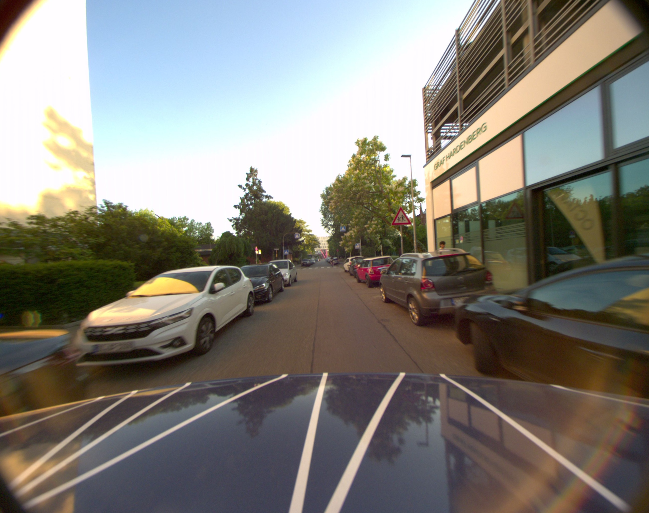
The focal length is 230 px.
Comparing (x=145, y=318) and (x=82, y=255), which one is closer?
(x=145, y=318)

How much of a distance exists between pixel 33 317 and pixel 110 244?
4.41 metres

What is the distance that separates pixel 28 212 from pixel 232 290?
1386 cm

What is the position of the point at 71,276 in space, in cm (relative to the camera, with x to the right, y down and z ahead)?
(-660, 46, 592)

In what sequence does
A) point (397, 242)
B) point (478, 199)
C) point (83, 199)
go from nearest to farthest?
1. point (478, 199)
2. point (83, 199)
3. point (397, 242)

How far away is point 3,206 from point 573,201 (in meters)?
21.0

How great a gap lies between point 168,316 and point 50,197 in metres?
15.5

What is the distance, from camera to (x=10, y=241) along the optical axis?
6682 mm

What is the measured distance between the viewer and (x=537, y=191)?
5.70m

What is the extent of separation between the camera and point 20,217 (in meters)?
10.9

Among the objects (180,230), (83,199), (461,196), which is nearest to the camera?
(461,196)

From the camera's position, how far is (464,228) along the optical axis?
38673 millimetres

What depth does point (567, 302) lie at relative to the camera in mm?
1834

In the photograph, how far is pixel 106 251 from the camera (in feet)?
27.9

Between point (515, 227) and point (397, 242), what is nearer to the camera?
point (515, 227)

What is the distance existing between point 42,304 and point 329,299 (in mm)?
7969

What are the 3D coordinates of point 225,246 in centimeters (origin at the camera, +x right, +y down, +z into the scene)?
(-1563, -191, 3564)

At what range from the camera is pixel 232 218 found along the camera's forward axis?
44133mm

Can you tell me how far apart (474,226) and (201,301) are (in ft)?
134

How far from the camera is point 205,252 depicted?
44.7m

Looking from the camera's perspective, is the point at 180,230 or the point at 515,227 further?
the point at 180,230

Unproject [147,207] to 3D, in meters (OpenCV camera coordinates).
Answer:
(-55.14, -15.78, 70.33)

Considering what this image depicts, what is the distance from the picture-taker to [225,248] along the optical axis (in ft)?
116
